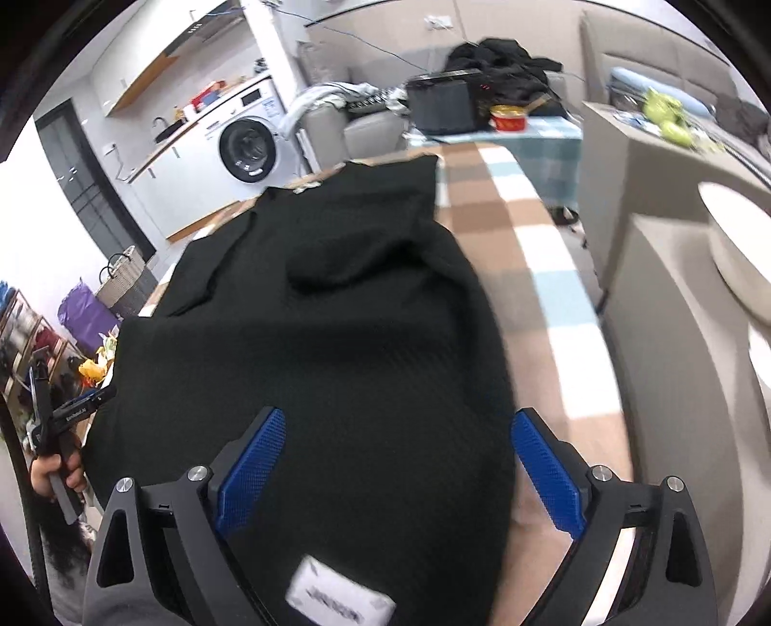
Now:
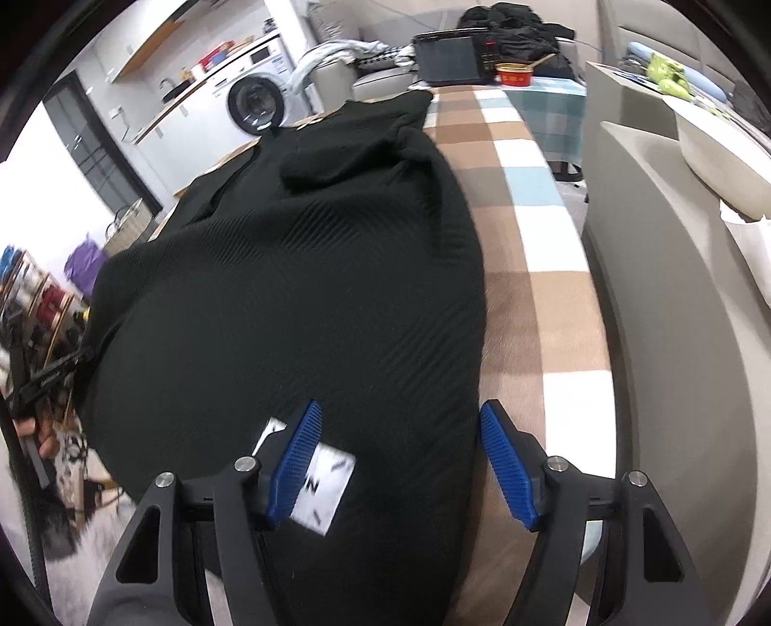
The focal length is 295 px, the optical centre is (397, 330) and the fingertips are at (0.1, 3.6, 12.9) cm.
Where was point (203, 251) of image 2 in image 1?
[209, 350]
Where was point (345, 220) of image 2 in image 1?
[368, 353]
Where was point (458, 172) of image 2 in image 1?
[485, 280]
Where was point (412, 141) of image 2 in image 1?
[436, 247]
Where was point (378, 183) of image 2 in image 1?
[401, 301]
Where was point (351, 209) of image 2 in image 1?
[374, 341]
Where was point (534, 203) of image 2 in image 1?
[568, 323]
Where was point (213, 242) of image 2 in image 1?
[219, 344]
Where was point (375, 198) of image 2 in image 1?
[404, 331]
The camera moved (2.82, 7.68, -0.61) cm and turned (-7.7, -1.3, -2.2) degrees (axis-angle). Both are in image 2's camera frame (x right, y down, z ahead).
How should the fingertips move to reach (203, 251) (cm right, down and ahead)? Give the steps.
In image 1: (209, 350)
Lens distortion: too large to triangulate
Depth ≈ 25.1 cm
Right of the camera ≈ -20.3 cm
Down from the camera ≈ -8.3 cm
From the fingertips = (right, down, depth) - fingertips = (-20.3, -8.3, 25.1) - (0.1, 3.6, 12.9) = (-20.4, -11.9, 12.2) cm
Between the fingers? no
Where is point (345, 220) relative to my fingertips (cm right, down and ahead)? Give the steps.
In image 1: (368, 353)
Lens distortion: too large to triangulate
Depth ≈ 21.5 cm
Right of the camera ≈ -4.1 cm
Down from the camera ≈ -8.6 cm
From the fingertips = (right, down, depth) - fingertips = (-4.1, -8.6, 21.5) - (0.1, 3.6, 12.9) = (-4.2, -12.2, 8.6) cm
Between the fingers? no
